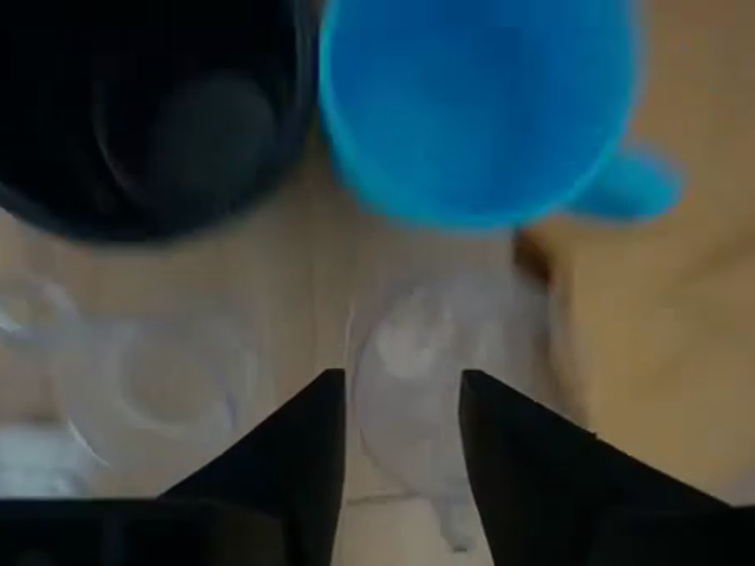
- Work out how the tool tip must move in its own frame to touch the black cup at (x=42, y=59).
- 11.6cm left / 7.1cm up / 9.7cm forward
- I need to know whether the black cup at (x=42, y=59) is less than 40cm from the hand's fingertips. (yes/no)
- yes
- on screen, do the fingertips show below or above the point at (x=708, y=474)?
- above
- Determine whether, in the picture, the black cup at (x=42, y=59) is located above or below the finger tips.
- above
